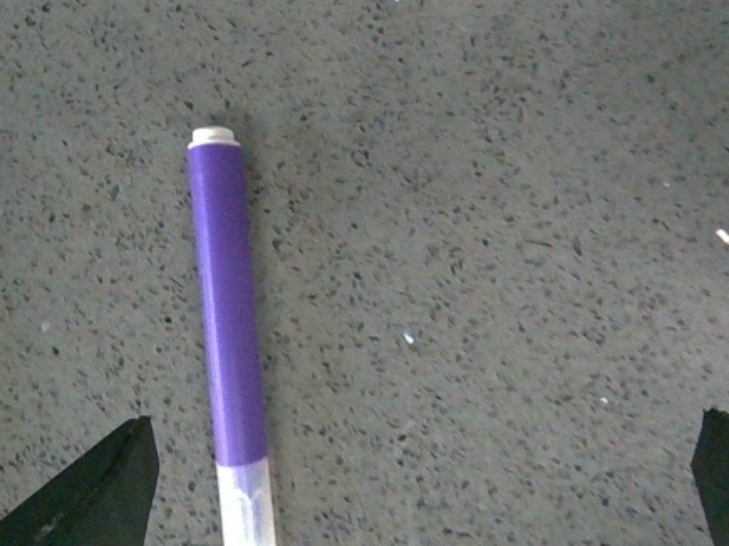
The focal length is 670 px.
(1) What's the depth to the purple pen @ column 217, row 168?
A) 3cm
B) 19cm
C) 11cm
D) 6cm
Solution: B)
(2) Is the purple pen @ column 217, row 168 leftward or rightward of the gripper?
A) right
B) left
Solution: B)
